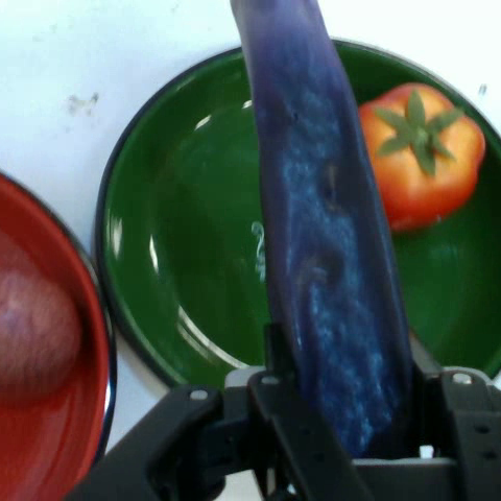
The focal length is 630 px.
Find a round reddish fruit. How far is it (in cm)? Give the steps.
Position in the image: (7, 328)
Endpoints: (2, 397), (15, 268)
Apparent span = sqrt((15 - 2)**2 + (397 - 268)**2) = 130 px
Real span ~ 5.7 cm
Depth = focal length * real span / apparent span = 630 * 5.7 / 130 = 27.6 cm
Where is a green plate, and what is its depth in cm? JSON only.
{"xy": [172, 271], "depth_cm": 33.6}
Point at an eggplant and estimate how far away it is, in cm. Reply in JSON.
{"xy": [329, 260], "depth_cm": 16.1}
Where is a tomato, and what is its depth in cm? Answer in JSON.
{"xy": [423, 152], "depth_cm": 29.8}
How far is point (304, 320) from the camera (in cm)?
15.6
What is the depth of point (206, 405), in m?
0.129
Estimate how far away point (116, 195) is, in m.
0.318
